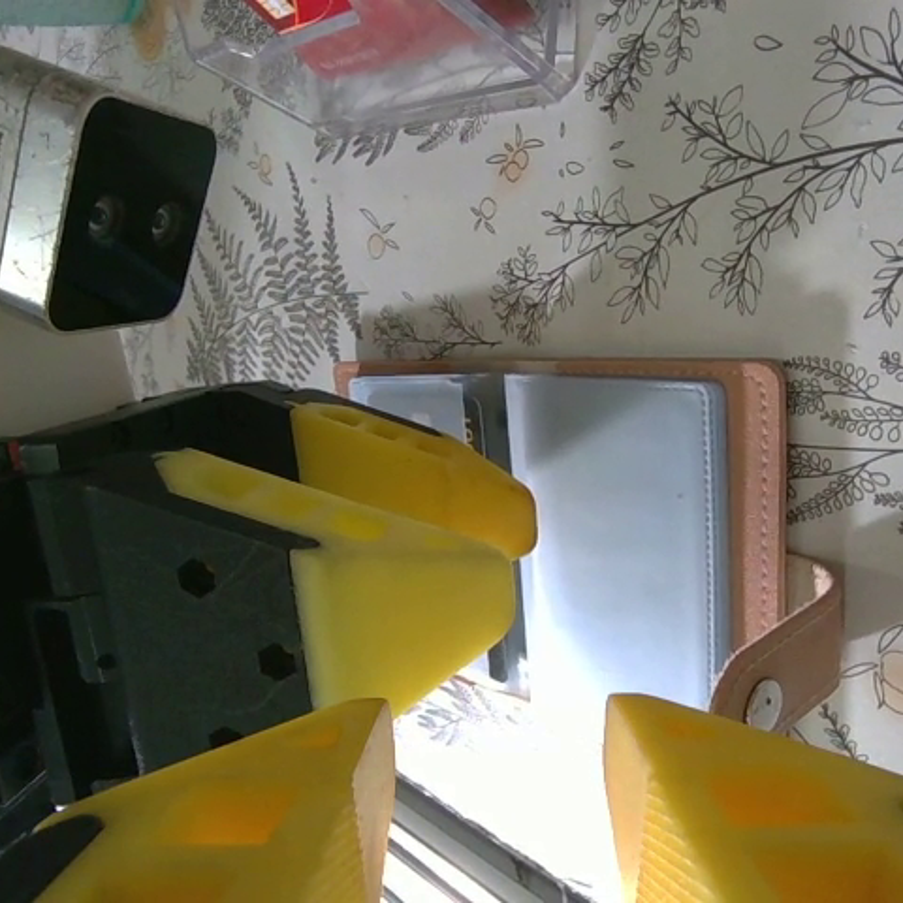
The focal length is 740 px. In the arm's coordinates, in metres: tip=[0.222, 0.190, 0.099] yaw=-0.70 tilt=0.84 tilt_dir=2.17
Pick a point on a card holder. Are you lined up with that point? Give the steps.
Card holder: at (783, 597)
Going straight down, the gripper lands at: (803, 552)
Gap right in the image: about -0.002 m
Gap up in the image: about -0.011 m
Image right, in the arm's axes = (cos(yaw), sin(yaw)) = (cos(-0.70), sin(-0.70)) = (0.765, -0.644)
Image up, in the arm's axes = (-sin(yaw), cos(yaw)) = (0.644, 0.765)
Move = gap right * image right + gap up * image up = -0.002 * (0.765, -0.644) + (-0.011) * (0.644, 0.765) = (-0.009, -0.007) m
New position = tip + move = (0.222, 0.190) + (-0.009, -0.007) = (0.213, 0.183) m
Length of the move = sqrt((-0.009)^2 + (-0.007)^2) = 0.011 m
Lined up (within 0.02 m)? 0.011 < 0.02, so yes
